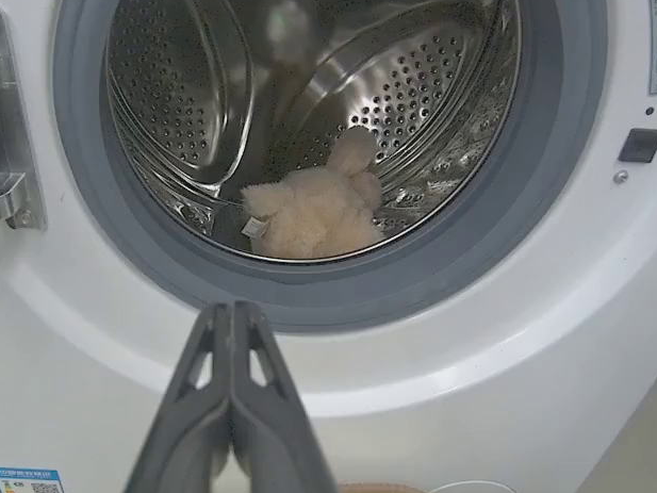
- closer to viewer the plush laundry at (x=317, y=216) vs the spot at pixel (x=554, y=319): spot at pixel (x=554, y=319)
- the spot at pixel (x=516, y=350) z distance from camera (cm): 44.4
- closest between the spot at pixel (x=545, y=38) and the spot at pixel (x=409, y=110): spot at pixel (x=545, y=38)
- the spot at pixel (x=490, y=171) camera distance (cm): 42.8
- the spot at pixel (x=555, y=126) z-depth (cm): 35.9
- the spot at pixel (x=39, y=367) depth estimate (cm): 39.0
